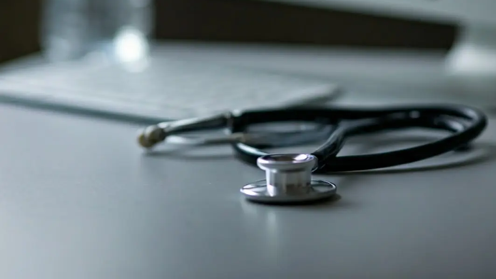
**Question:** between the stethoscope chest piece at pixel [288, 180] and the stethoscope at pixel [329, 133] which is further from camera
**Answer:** The stethoscope.

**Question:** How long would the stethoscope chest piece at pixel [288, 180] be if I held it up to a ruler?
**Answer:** Probably 4.4 centimetres.

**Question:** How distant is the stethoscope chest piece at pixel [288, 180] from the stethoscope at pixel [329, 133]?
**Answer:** That's roughly 10.9 centimetres.

